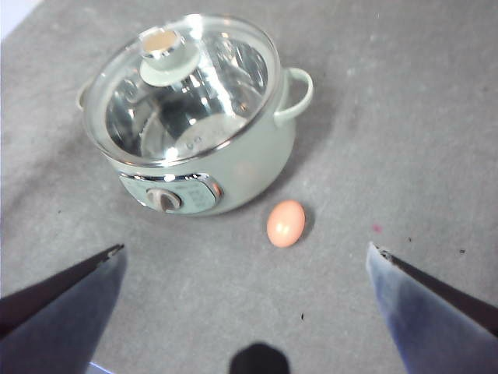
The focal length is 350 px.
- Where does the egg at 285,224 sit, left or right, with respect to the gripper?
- Right
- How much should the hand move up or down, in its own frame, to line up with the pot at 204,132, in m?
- 0.040 m down
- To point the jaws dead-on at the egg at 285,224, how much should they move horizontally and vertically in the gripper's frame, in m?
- 0.036 m right and 0.113 m down
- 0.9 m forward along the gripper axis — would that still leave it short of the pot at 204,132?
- Nope
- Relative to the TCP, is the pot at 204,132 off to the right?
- Nope
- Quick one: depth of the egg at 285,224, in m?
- About 0.399 m
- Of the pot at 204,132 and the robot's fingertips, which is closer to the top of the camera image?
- The pot at 204,132
